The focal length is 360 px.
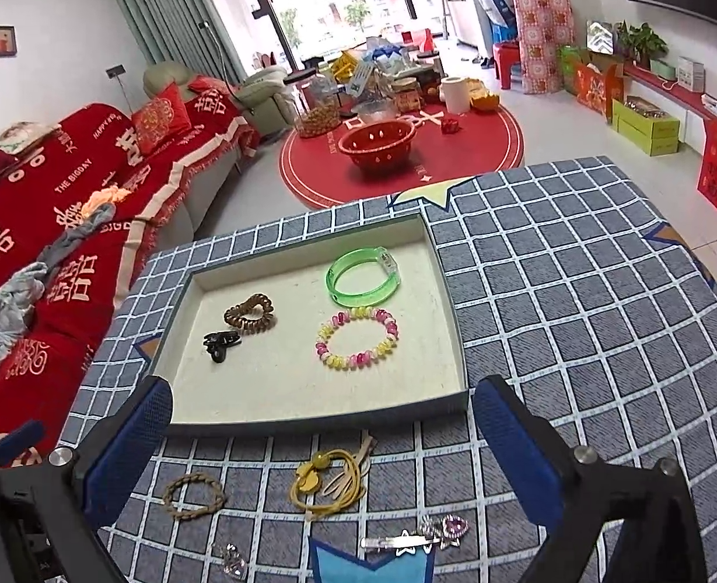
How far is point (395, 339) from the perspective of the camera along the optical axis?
11.86 inches

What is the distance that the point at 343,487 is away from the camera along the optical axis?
0.225 m

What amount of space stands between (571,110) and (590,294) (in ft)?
6.866

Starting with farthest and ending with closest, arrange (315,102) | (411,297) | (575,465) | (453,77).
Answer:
(315,102) > (453,77) > (411,297) > (575,465)

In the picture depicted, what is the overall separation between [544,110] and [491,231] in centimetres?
198.5

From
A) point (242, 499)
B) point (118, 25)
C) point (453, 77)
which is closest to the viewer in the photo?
point (242, 499)

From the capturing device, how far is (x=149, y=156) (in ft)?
5.623

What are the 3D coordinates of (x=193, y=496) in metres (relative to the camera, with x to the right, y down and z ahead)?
(-0.131, 0.173, 0.240)

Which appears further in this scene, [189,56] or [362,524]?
[189,56]

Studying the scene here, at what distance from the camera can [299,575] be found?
0.184 meters

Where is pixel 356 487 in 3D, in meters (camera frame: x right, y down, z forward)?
(0.001, 0.132, 0.217)

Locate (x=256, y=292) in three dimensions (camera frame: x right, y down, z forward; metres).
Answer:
(-0.116, 0.002, 0.399)

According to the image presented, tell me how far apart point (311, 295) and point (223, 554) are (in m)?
0.260

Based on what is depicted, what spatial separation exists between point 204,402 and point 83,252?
1.030 meters

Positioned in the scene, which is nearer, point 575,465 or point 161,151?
point 575,465

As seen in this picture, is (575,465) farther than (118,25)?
No

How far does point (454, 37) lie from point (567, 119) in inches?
114.97

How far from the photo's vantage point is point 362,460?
23.8 cm

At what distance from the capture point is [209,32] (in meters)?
2.370

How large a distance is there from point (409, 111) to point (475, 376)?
96.4 centimetres

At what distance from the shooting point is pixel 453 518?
0.191 meters

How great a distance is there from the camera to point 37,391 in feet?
1.934

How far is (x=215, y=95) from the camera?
71.75 inches
